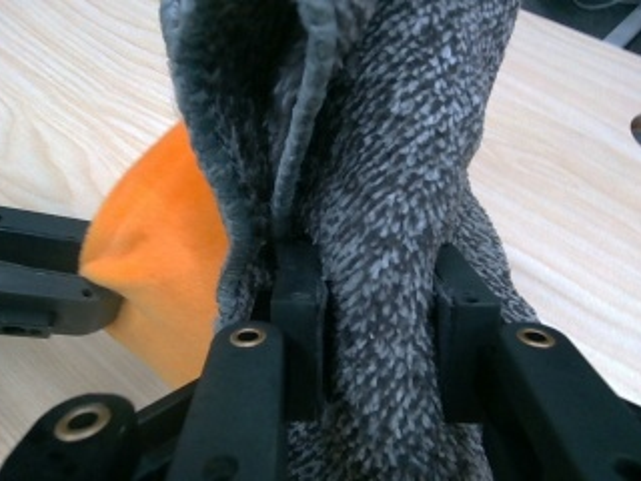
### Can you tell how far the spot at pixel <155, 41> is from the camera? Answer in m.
0.320

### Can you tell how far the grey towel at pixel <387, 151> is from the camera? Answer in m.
0.075

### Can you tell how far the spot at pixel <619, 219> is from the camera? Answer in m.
0.244

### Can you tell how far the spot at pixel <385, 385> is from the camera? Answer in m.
0.071

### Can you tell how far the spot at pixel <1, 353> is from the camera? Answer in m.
0.192

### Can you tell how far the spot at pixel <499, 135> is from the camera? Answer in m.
0.278

